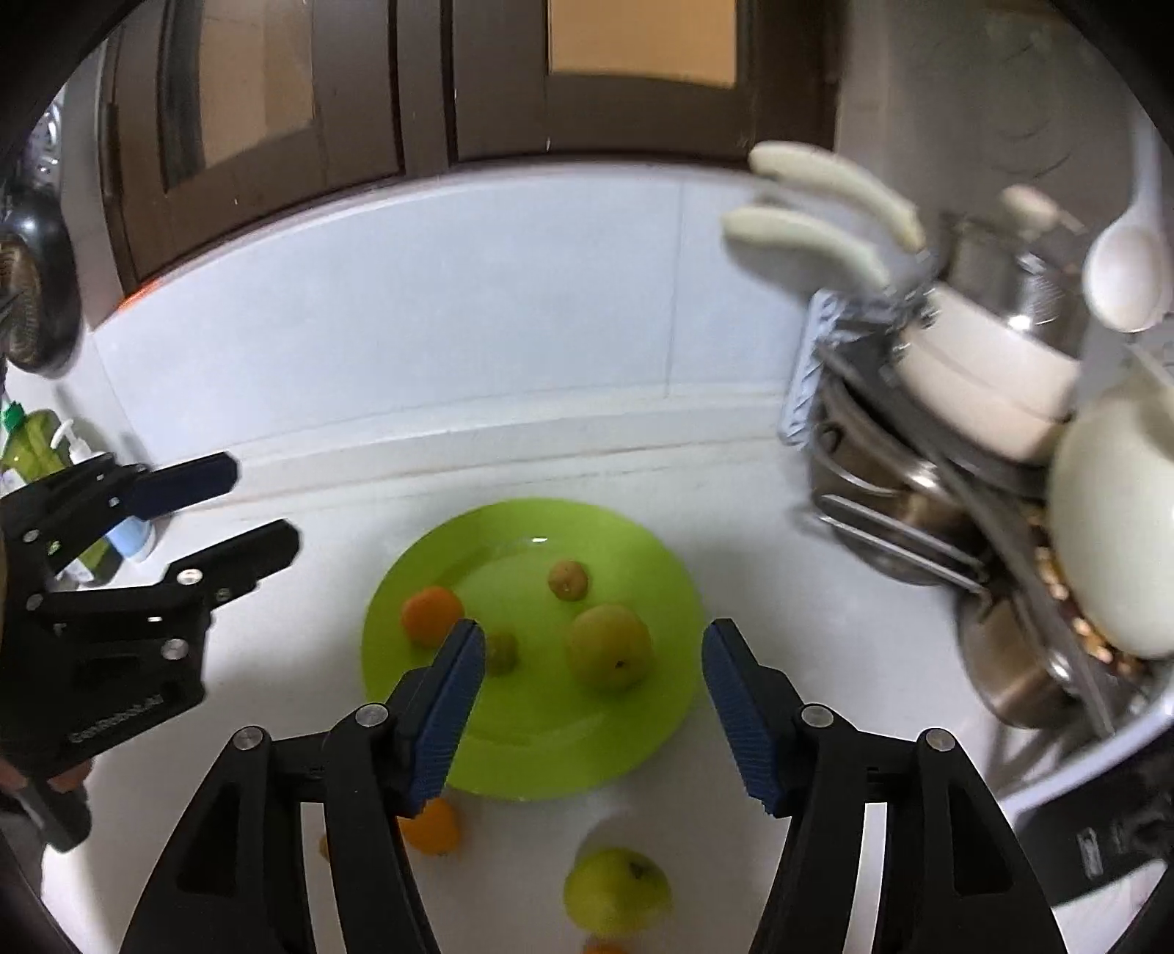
### Is the green apple supposed to come closer to the camera or go farther from the camera to get to the yellow-green fruit at pixel (607, 646)?
[A] farther
[B] closer
A

### On the screen, which way vertically is the green apple from the yellow-green fruit at pixel (607, 646)? Up or down?
[A] down
[B] up
A

### Does the green apple lie closer to the camera than the lime green plate at pixel (646, 558), or farther from it?
[A] closer
[B] farther
A

### quick one: in the image, would the lime green plate at pixel (646, 558) go down or up to get to the green apple?
[A] down
[B] up
A

